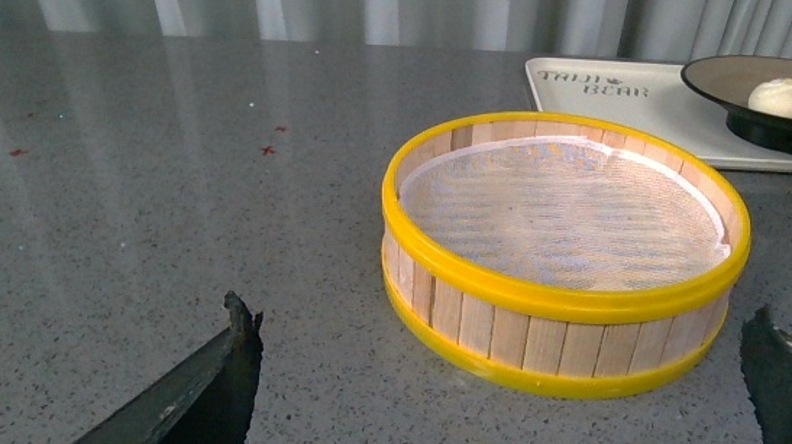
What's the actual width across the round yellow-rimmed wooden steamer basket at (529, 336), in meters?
0.200

